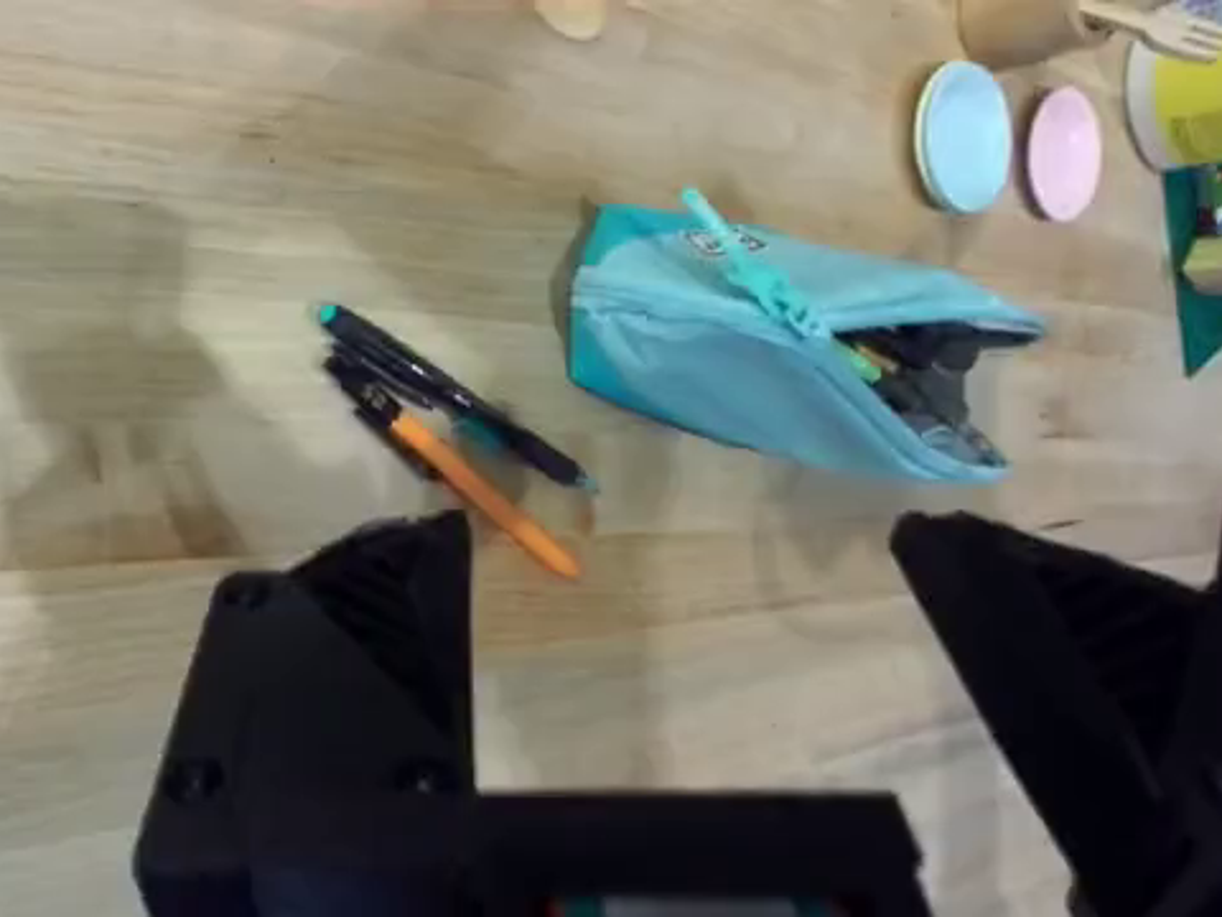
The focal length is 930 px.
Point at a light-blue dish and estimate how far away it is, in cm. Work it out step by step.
Position in the image: (961, 123)
Opposite edges: (963, 62), (963, 212)
Apparent size = 212 - 62 = 150 px
True size ≈ 7.9 cm
Depth = focal length · true size / apparent size = 930 · 7.9 / 150 = 49.0 cm
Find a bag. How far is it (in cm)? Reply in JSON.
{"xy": [724, 317], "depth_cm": 33.1}
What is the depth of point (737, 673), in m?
0.47
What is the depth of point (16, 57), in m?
0.28
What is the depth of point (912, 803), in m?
0.57
